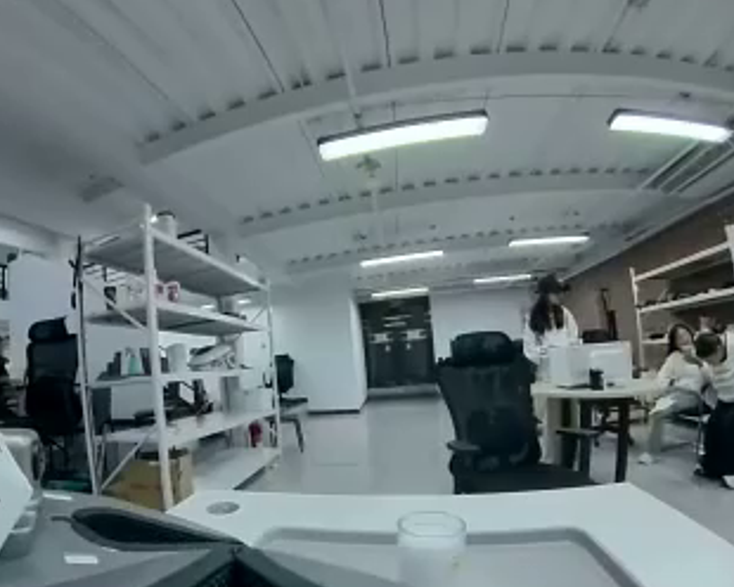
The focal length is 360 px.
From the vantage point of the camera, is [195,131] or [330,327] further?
[330,327]

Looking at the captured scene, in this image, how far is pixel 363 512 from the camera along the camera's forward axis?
1.304ft

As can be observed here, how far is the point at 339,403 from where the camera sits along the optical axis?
13.831 feet

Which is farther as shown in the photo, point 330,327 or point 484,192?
point 330,327

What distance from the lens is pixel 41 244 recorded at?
14.935ft

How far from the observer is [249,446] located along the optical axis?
259.2cm

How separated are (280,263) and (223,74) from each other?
273.7cm

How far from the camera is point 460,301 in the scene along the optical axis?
4.964 meters

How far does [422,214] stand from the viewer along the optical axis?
394.7cm

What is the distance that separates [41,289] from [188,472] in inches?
228.16

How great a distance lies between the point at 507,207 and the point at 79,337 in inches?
157.76

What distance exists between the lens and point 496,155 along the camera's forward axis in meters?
2.930

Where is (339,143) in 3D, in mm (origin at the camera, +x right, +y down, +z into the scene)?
(-118, -816, 1987)

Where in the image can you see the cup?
[434,545]

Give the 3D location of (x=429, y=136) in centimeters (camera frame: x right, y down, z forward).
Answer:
(36.1, -85.0, 203.6)

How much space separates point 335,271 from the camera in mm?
4456

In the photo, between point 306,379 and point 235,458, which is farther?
point 306,379

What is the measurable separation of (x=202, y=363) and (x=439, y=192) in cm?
248.2
